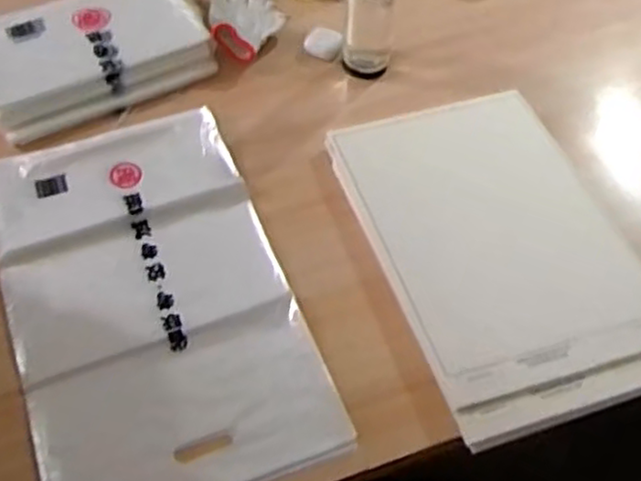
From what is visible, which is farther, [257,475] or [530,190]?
[530,190]

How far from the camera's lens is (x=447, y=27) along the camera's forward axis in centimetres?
104.7

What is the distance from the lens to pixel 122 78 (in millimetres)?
938

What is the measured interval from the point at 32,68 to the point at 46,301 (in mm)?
348

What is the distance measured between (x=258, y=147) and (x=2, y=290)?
349mm

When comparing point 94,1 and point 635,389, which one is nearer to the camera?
point 635,389

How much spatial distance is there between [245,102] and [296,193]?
0.179m

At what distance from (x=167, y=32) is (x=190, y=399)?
524mm

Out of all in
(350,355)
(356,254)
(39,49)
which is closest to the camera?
(350,355)

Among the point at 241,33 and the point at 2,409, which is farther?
the point at 241,33

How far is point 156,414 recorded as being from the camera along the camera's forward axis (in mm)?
684

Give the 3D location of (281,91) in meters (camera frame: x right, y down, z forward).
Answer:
(-0.055, -0.204, 0.976)

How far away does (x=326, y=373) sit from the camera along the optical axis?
715 mm

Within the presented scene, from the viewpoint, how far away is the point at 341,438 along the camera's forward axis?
2.232 feet

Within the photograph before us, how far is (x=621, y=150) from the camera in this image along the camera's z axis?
93.8 centimetres

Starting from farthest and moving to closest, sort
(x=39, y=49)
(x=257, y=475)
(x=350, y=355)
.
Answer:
(x=39, y=49) → (x=350, y=355) → (x=257, y=475)

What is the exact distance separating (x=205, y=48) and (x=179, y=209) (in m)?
0.265

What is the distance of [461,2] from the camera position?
109.3cm

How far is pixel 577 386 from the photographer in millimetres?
691

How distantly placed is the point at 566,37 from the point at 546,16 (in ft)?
0.176

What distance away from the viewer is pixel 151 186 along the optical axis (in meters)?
0.863

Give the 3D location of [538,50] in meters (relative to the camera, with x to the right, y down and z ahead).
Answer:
(0.311, -0.272, 1.030)

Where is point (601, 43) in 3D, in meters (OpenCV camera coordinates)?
(0.406, -0.286, 1.046)
